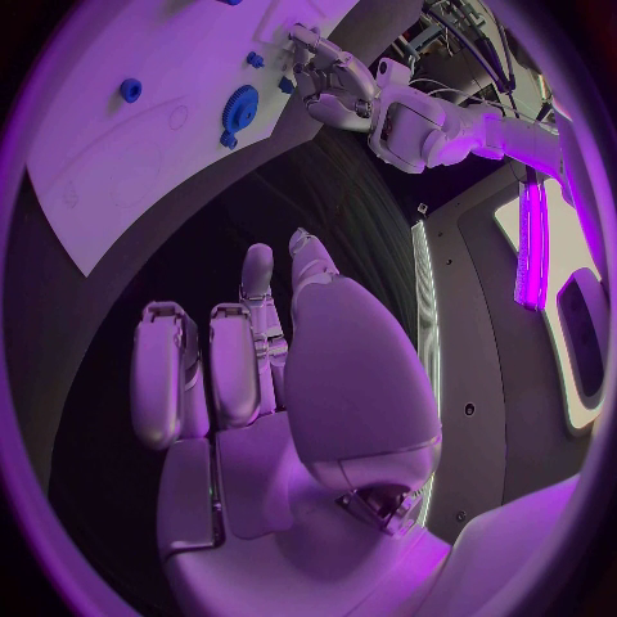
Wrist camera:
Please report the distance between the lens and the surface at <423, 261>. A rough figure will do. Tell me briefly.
The surface at <423, 261> has a depth from the camera of 1.95 m.

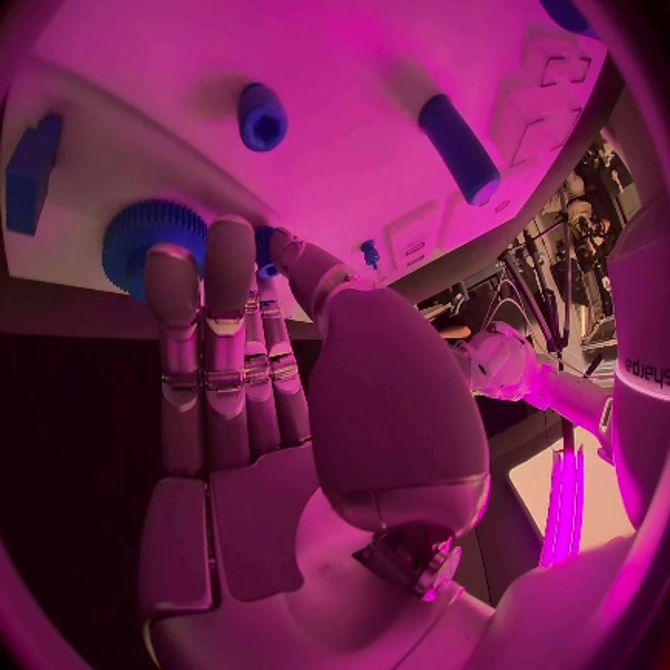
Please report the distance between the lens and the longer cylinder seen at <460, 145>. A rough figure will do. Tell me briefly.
The longer cylinder seen at <460, 145> has a depth from the camera of 0.06 m.

